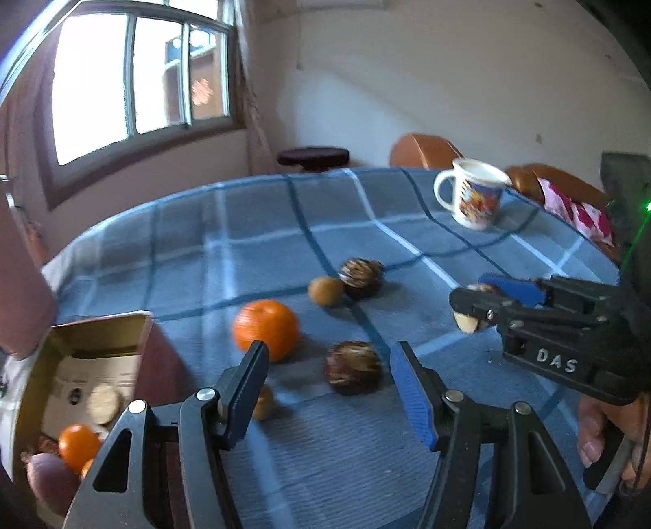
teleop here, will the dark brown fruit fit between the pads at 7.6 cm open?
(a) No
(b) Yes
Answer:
b
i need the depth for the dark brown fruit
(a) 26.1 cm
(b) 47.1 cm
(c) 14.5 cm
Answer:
c
